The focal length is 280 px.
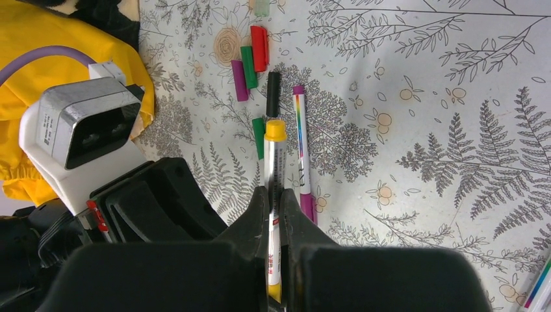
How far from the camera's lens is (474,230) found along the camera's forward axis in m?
0.202

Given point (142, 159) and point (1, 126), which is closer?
point (142, 159)

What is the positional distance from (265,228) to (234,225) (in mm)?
11

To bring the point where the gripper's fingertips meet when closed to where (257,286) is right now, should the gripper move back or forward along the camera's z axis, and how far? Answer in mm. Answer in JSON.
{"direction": "back", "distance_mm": 97}

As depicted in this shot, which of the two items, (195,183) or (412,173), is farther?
(412,173)

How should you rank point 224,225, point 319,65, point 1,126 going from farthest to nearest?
point 1,126 → point 319,65 → point 224,225

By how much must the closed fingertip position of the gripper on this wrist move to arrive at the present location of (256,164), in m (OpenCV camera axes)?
(-0.022, -0.013, 0.155)

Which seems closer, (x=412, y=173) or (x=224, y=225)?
(x=224, y=225)

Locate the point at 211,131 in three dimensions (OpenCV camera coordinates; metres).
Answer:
(-0.079, -0.033, 0.333)

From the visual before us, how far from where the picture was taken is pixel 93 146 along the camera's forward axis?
158 mm

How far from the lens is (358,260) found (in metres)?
0.033

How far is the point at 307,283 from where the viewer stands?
0.106 feet

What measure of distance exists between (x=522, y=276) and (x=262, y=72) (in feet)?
0.857

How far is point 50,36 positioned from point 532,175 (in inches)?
20.74

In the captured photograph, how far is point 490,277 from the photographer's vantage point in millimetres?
202

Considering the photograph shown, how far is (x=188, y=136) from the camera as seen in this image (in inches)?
14.12

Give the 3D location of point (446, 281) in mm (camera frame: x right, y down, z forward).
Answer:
(19, 14, 32)

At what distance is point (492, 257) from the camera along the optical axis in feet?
0.652

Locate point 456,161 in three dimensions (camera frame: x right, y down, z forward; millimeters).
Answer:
(127, 2, 199)

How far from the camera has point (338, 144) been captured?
0.247 meters

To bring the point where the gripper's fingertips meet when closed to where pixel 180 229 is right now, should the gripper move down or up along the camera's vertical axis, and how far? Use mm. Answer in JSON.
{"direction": "down", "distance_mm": 25}

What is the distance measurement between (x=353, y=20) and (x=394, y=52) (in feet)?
0.137

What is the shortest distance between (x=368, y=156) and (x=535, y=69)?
116mm

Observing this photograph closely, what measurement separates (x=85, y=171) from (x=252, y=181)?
6.82 inches

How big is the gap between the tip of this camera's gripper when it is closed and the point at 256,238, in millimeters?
70

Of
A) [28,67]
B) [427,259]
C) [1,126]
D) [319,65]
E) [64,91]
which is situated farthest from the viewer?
[1,126]

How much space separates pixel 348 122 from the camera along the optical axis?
23.8cm
